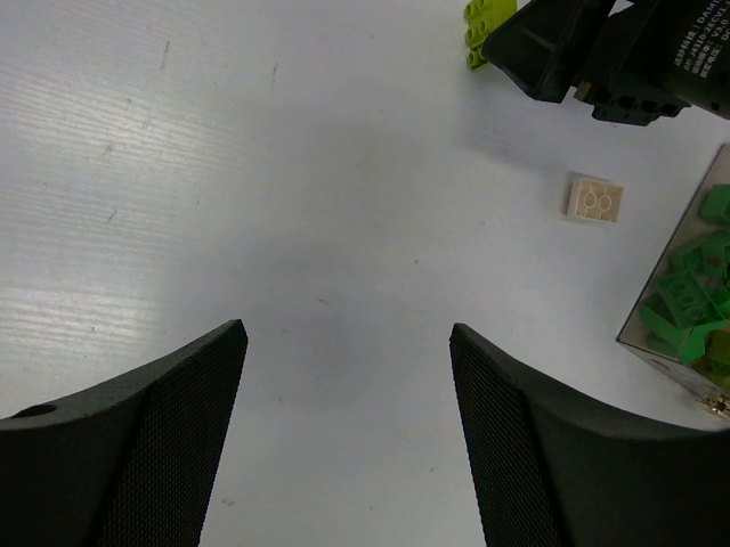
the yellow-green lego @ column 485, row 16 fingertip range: 25.9cm
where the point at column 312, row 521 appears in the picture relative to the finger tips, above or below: below
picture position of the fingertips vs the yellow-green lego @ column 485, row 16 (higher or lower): lower
